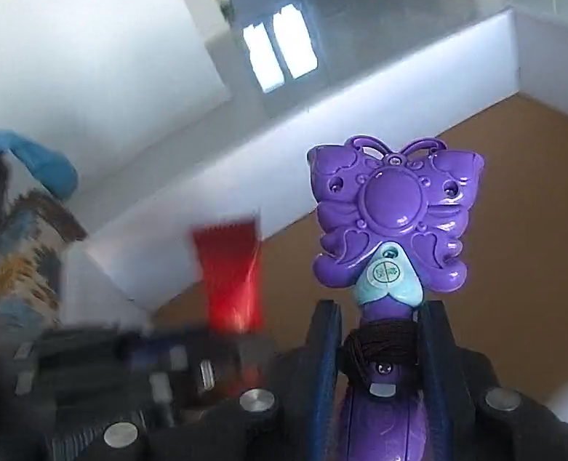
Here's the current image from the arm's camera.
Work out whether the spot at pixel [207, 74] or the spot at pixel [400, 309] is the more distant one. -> The spot at pixel [207, 74]
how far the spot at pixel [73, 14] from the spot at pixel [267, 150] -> 1.60 meters
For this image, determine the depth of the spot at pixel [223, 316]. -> 0.19 meters
